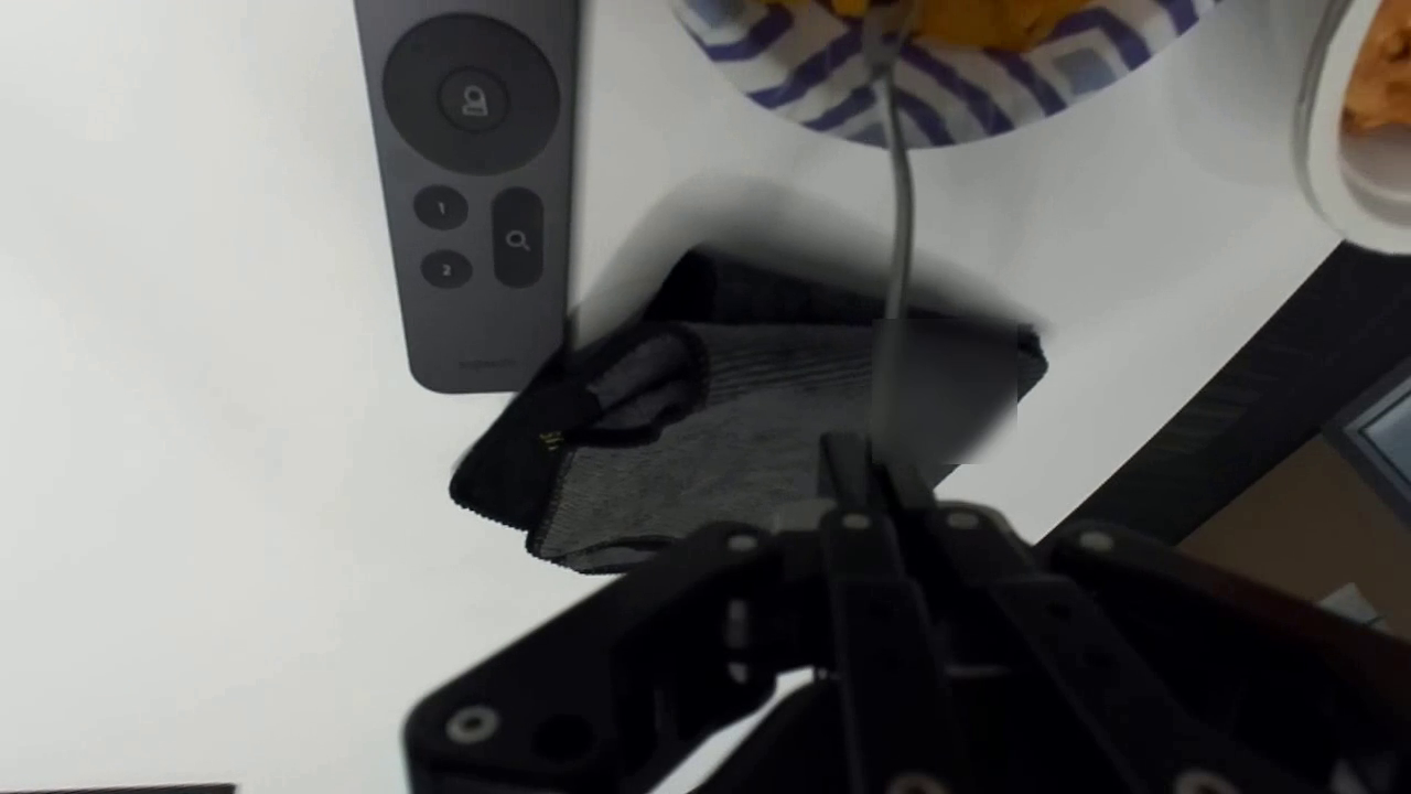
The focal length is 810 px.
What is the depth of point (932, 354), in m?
0.251
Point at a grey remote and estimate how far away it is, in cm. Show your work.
Pixel: (467, 58)
Opposite edges: (385, 196), (570, 196)
Apparent span = 570 − 385 = 185 px
Actual span ≈ 4.5 cm
Depth = focal length × actual span / apparent span = 810 × 4.5 / 185 = 19.7 cm
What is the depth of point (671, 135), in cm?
21.1
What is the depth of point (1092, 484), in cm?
38.8
